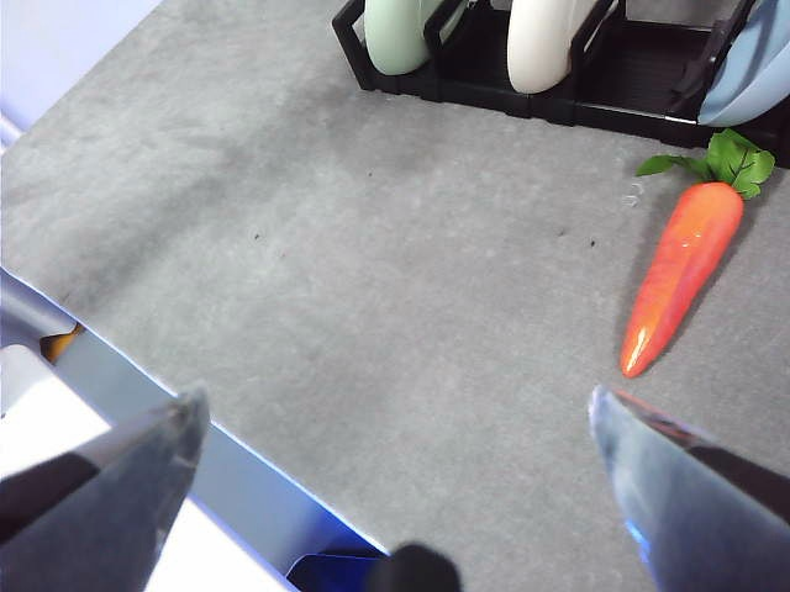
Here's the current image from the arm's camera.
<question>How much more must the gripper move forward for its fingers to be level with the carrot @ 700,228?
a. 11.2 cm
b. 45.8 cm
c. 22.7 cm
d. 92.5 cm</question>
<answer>c</answer>
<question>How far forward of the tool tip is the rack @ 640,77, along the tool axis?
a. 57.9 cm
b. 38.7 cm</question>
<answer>b</answer>
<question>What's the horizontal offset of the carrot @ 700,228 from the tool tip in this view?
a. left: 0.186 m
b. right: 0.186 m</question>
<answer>b</answer>
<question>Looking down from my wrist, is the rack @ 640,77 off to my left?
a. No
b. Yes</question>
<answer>a</answer>
